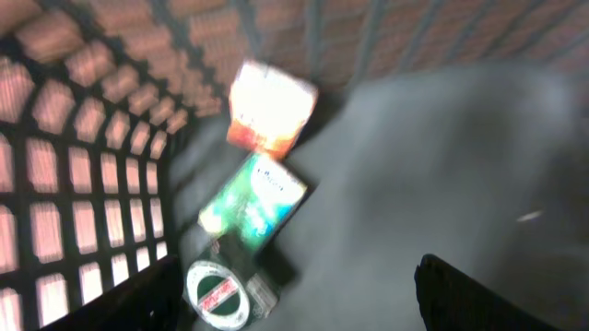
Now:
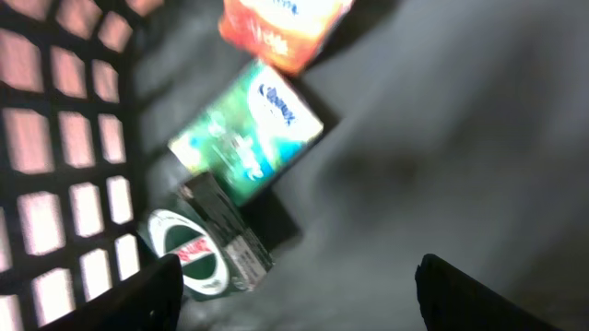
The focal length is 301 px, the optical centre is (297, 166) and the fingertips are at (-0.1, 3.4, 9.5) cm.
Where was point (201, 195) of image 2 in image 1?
[227, 246]
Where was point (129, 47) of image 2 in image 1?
[164, 154]
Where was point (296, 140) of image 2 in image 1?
[287, 203]
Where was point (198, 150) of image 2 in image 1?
[219, 219]
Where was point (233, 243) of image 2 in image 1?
[252, 279]
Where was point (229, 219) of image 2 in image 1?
[247, 263]
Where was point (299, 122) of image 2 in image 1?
[288, 187]
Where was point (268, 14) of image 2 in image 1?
[260, 124]
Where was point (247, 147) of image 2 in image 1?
[254, 212]
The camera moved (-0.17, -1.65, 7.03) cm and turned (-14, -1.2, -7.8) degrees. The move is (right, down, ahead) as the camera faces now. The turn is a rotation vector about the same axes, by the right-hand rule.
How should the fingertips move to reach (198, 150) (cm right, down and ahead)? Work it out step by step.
Same point in image 1: (219, 219)
Lens distortion: small
Corrected for the turn = (219, 219) rotated by (14, 1.2, 7.8) degrees = (225, 135)
Shift in x = 225 - 198 = 27 px
Pixels from centre = 225 - 297 = -72 px
Depth = (focal length * move right - pixels from centre * move ahead) / shift = (301 * (-0.17) - (-72) * 7.03) / 27 = (-51.17 - (-506.16)) / 27 = 454.99 / 27 = 16.9 cm
Right of the camera = (x - centre x) * depth / focal length = (198 - 297) * 16.9 / 301 = -5.6 cm
Down from the camera = (y - centre y) * depth / focal length = (150 - 166) * 16.9 / 301 = -0.9 cm
Offset = (right, down, depth) - fingertips = (-5.6, -0.9, 16.9) - (-0.1, 3.4, 9.5) = (-5.5, -4.3, 7.4) cm
Between the fingers? no
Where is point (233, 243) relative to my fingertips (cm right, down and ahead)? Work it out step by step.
Same point in image 1: (252, 279)
Lens distortion: small
Corrected for the turn = (252, 279) rotated by (14, 1.2, 7.8) degrees = (252, 195)
Shift in y = 195 - 243 = -48 px
Pixels from centre = 195 - 166 = 29 px
Depth = (focal length * move down - pixels from centre * move ahead) / shift = (301 * (-1.65) - 29 * 7.03) / (-48) = (-496.65 - 203.87) / (-48) = -700.52 / (-48) = 14.6 cm
Right of the camera = (x - centre x) * depth / focal length = (233 - 297) * 14.6 / 301 = -3.1 cm
Down from the camera = (y - centre y) * depth / focal length = (243 - 166) * 14.6 / 301 = 3.7 cm
Offset = (right, down, depth) - fingertips = (-3.1, 3.7, 14.6) - (-0.1, 3.4, 9.5) = (-3.0, 0.3, 5.1) cm
Between the fingers? no
